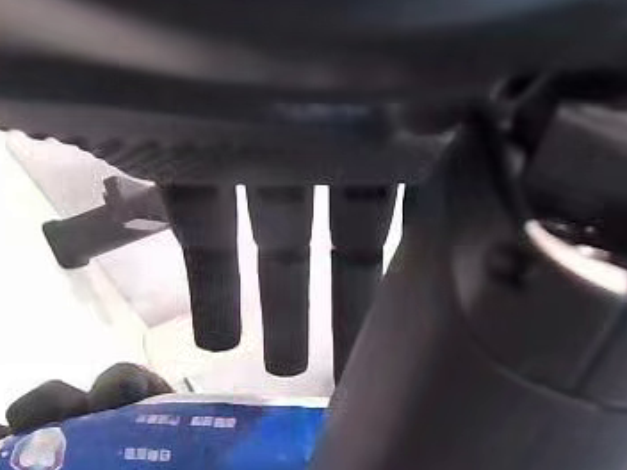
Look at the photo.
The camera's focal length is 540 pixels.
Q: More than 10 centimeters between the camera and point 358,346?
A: no
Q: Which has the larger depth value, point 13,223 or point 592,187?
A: point 13,223
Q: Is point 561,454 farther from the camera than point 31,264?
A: no
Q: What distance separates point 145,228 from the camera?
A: 59.8 centimeters
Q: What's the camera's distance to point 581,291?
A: 5.0 centimeters
